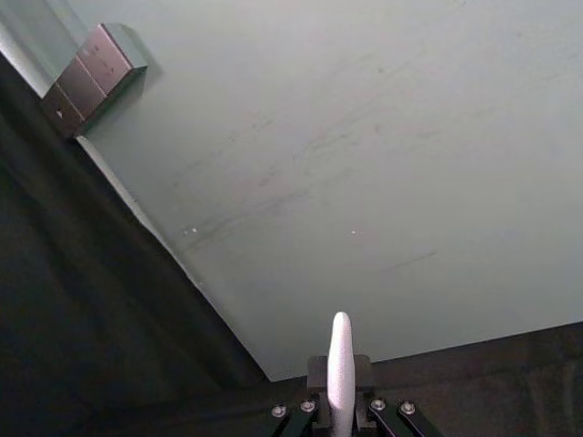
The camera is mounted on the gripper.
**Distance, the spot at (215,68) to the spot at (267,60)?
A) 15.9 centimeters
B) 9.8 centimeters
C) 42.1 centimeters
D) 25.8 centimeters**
B

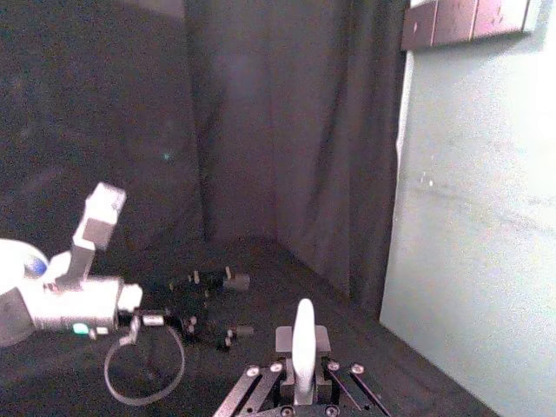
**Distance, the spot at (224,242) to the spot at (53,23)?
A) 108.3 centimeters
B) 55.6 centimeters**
B

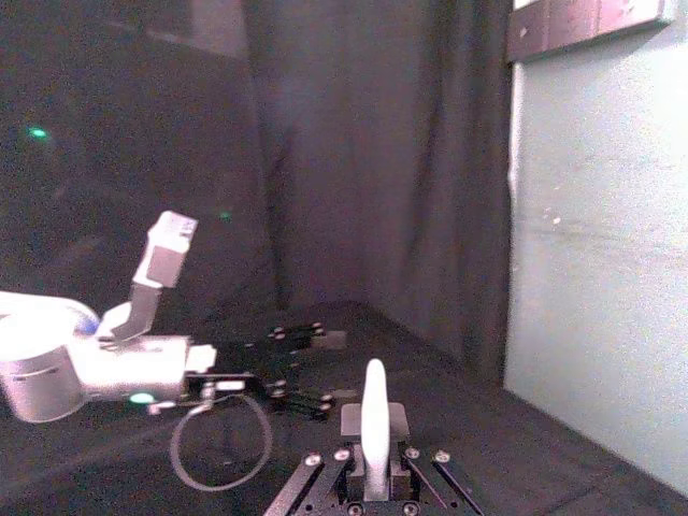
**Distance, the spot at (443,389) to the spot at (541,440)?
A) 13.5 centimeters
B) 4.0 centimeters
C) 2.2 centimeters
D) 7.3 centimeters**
A

